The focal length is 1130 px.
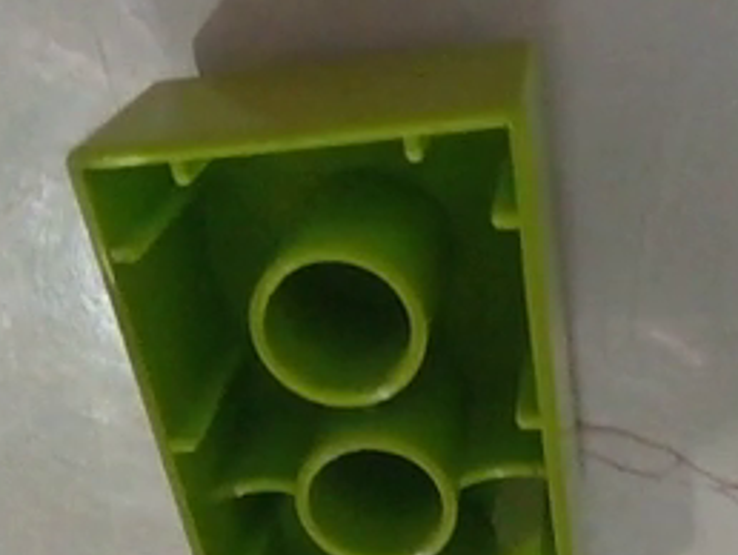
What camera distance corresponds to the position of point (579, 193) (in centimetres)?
9.8

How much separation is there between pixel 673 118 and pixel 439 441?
0.033 meters

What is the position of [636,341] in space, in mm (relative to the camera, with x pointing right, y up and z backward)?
(25, -6, -103)

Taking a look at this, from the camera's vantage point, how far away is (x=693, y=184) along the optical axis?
9.6 centimetres

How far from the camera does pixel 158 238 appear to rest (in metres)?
0.092

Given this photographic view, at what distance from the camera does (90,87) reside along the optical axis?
0.334 feet

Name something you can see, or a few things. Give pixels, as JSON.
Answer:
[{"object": "upside-down lime-green lego", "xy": [376, 462]}]

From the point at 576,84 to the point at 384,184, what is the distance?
0.059 ft

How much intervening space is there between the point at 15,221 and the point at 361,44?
3.7 cm

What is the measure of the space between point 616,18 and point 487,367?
0.032 metres

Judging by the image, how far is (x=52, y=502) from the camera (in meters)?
0.123

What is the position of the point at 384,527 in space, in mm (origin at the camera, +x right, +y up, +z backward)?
(1, -22, -96)

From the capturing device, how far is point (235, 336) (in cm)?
10.3

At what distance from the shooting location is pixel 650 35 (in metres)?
0.091

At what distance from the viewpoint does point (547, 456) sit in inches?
3.51
